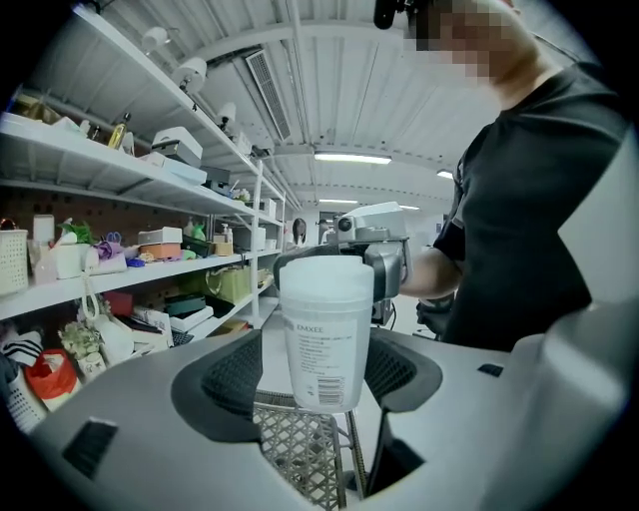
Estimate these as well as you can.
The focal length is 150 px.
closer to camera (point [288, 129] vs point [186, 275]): point [186, 275]
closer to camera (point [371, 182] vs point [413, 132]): point [413, 132]
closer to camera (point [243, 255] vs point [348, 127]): point [243, 255]
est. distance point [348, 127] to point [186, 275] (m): 2.64
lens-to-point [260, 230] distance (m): 1.61
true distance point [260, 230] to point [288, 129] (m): 1.37
